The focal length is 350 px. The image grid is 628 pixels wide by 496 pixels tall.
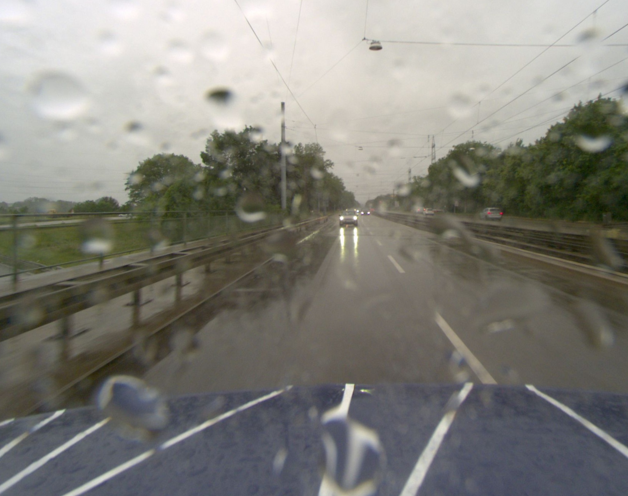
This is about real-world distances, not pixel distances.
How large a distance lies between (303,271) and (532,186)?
42.4 meters

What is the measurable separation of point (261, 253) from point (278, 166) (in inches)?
1342

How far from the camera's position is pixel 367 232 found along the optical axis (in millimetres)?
20789

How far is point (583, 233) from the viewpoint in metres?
15.5

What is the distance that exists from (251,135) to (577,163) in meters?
34.3

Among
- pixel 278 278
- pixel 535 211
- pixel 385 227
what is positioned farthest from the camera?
pixel 535 211

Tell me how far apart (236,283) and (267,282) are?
29.6 inches

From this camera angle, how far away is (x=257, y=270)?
30.4ft

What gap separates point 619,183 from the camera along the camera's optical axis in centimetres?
2532

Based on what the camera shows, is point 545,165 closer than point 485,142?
Yes

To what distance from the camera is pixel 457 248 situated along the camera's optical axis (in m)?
11.9

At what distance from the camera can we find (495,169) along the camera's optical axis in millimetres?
57943

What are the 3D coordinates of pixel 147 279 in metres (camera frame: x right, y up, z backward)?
(-2.39, -0.43, -5.45)

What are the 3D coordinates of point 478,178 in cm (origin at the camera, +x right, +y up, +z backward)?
(3259, 1376, -6484)

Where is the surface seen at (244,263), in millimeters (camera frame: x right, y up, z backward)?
(-2050, -427, -10939)

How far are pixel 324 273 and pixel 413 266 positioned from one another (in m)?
2.30

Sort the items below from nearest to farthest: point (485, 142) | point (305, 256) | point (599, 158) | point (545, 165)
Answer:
point (305, 256)
point (599, 158)
point (545, 165)
point (485, 142)

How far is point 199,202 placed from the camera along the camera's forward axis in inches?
1283

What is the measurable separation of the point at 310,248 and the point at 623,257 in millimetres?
10241

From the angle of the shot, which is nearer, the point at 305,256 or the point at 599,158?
the point at 305,256

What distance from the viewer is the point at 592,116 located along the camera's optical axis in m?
32.3

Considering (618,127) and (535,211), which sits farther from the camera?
(535,211)

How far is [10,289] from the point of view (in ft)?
24.6
